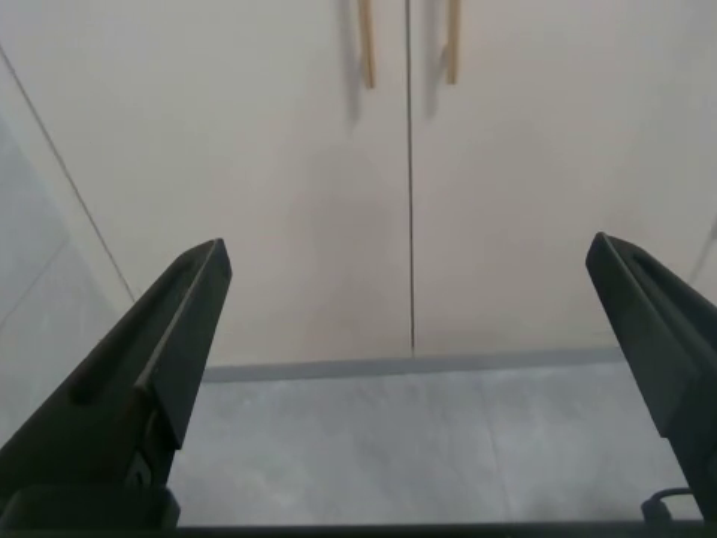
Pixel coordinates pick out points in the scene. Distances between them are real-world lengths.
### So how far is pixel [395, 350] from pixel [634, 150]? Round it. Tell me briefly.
Roughly 17 inches.

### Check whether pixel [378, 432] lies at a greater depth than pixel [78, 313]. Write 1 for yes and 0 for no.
1

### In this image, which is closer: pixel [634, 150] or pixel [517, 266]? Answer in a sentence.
It's pixel [634, 150].

